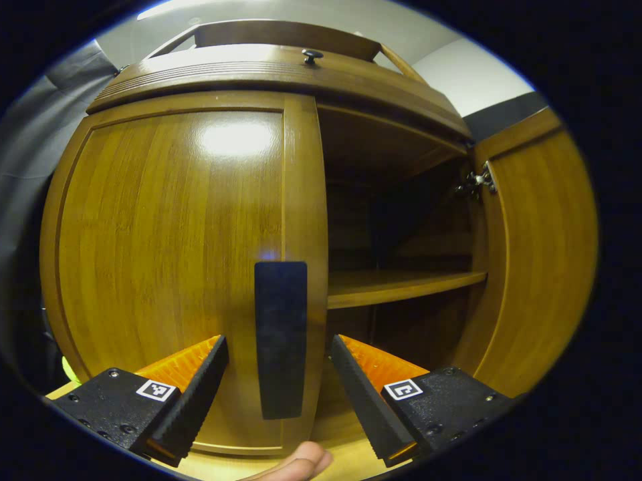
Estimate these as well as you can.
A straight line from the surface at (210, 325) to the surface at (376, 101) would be 11 in long.
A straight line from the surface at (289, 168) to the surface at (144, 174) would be 4 in long.
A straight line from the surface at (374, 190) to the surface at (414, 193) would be 5 in long.
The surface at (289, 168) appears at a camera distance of 6 in.
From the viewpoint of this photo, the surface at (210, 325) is 5 in away.
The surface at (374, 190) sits 19 in from the camera.
